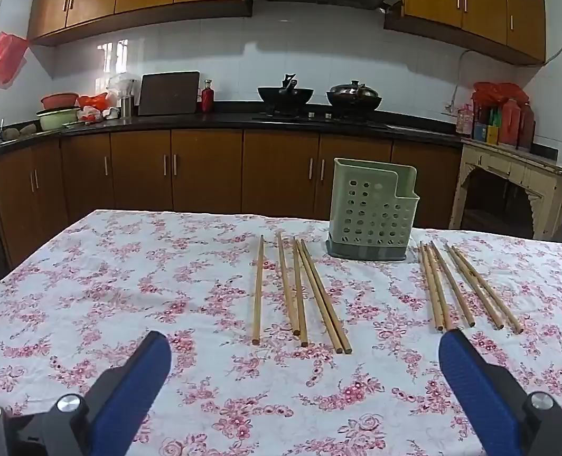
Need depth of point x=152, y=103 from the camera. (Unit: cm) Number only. 199.1
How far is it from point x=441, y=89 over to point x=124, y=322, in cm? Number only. 236.4
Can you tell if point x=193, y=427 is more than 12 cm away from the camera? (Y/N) Y.
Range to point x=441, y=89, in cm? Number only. 195.9
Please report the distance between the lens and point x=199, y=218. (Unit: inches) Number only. 24.4
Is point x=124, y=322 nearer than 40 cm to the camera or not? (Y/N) Y.
